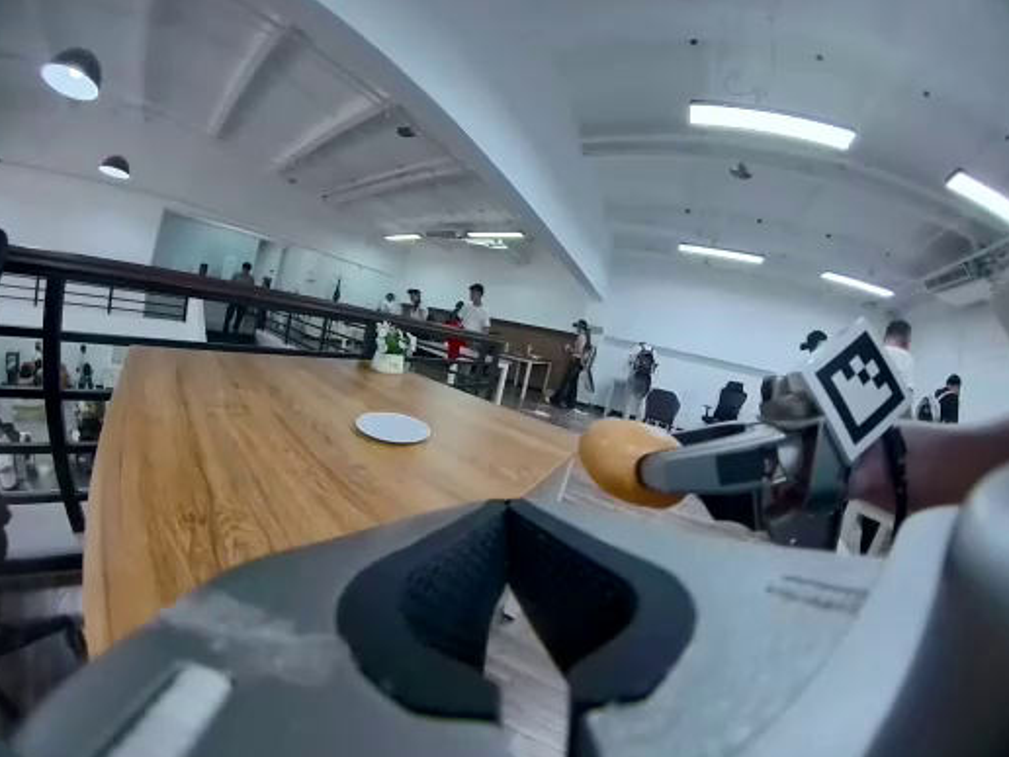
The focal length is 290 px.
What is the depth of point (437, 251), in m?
6.632
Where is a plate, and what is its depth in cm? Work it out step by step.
Pixel: (386, 427)
Opposite edges: (358, 428), (429, 428)
Span in the image = 429 - 358 = 71 px
Physical span: about 14.9 cm
Distance from the camera = focal length * physical span / span in the image = 290 * 14.9 / 71 = 60.9 cm
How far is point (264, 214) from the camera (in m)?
4.881
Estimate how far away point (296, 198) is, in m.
5.337
